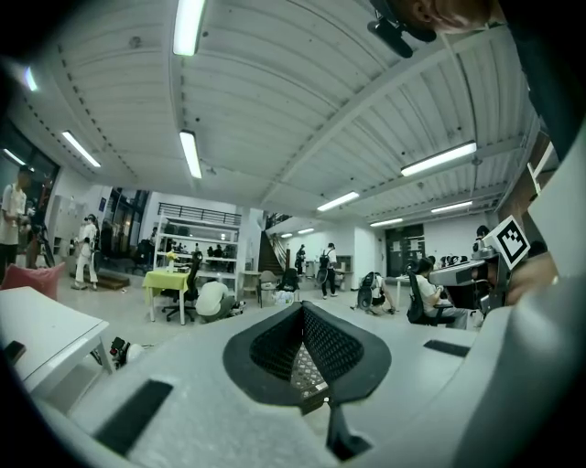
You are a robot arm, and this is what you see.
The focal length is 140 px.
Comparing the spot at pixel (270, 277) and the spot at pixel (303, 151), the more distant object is the spot at pixel (270, 277).
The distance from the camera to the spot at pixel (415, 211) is 3.70 metres.
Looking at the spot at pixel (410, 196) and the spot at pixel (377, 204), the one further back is the spot at pixel (377, 204).
